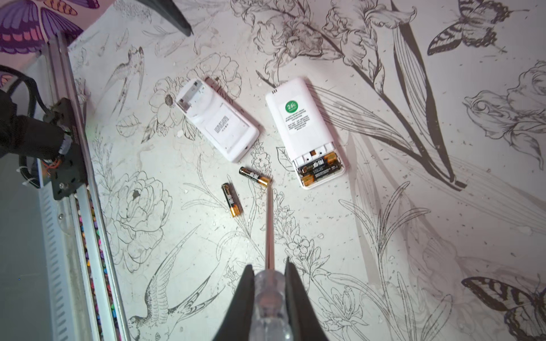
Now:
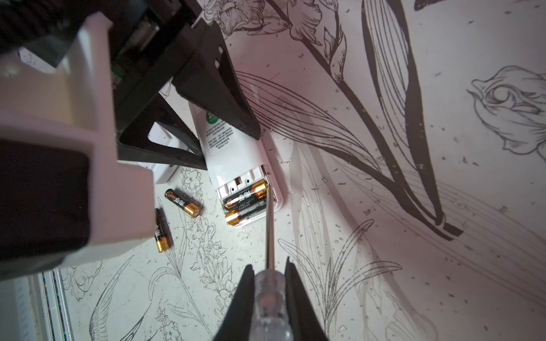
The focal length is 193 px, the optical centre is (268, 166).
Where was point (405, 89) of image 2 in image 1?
[425, 100]
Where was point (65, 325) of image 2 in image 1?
[113, 299]
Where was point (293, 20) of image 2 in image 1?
[345, 53]
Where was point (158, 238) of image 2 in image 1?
[231, 205]
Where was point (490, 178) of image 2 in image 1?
[479, 152]
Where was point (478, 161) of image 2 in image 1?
[472, 143]
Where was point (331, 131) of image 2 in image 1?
[376, 125]
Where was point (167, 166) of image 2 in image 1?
[244, 147]
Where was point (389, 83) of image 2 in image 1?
[414, 96]
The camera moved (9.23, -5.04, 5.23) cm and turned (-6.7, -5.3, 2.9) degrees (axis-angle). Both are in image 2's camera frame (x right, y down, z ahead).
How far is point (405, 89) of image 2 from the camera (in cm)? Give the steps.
Match in image 1: (425, 100)
Lens distortion: small, but non-square pixels can throw off triangulation
Estimated depth ~ 13.2 cm
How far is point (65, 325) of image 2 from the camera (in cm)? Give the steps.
Match in image 1: (113, 299)
Lens distortion: small, but non-square pixels can throw off triangulation
Estimated depth ~ 26.5 cm
